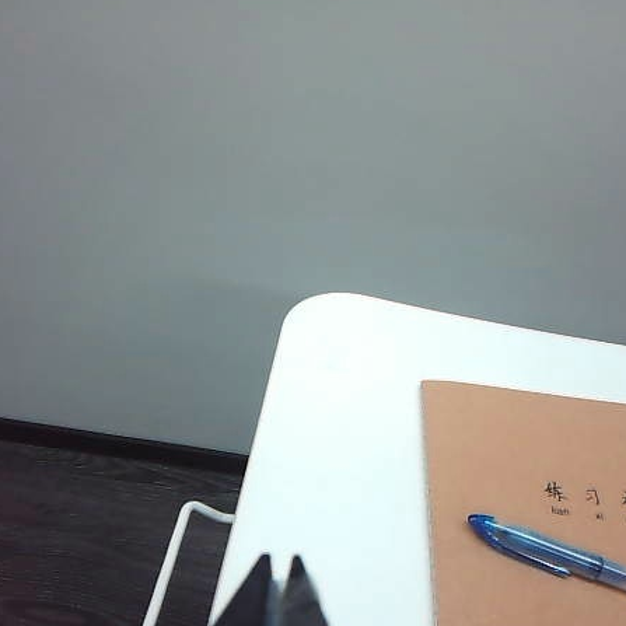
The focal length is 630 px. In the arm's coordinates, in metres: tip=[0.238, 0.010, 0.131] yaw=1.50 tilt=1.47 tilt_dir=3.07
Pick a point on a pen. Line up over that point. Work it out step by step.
Pen: pixel (615, 577)
Going straight down, the gripper lands: below the picture
Offset right in the picture ≈ 0.153 m
Offset up in the picture ≈ 0.132 m
Picture right, in the arm's axes = (cos(yaw), sin(yaw)) = (cos(1.50), sin(1.50)) = (0.071, 0.997)
Picture up, in the arm's axes = (-sin(yaw), cos(yaw)) = (-0.997, 0.071)
Move = offset right × picture right + offset up × picture up = 0.153 × (0.071, 0.997) + 0.132 × (-0.997, 0.071) = (-0.121, 0.162) m
New position = tip + move = (0.238, 0.010) + (-0.121, 0.162) = (0.117, 0.172) m
Length of the move = √((-0.121)² + 0.162²) = 0.202 m
Lined up already (within 0.02 m)? 0.202 ≥ 0.02, so no
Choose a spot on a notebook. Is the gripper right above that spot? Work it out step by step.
Notebook: pixel (552, 465)
Going straight down, the gripper lands: below the picture
Offset right in the picture ≈ 0.142 m
Offset up in the picture ≈ 0.206 m
Picture right, in the arm's axes = (cos(yaw), sin(yaw)) = (cos(1.50), sin(1.50)) = (0.071, 0.997)
Picture up, in the arm's axes = (-sin(yaw), cos(yaw)) = (-0.997, 0.071)
Move = offset right × picture right + offset up × picture up = 0.142 × (0.071, 0.997) + 0.206 × (-0.997, 0.071) = (-0.195, 0.156) m
New position = tip + move = (0.238, 0.010) + (-0.195, 0.156) = (0.043, 0.166) m
Length of the move = √((-0.195)² + 0.156²) = 0.250 m
Lined up (within 0.02 m)? 0.250 ≥ 0.02, so no
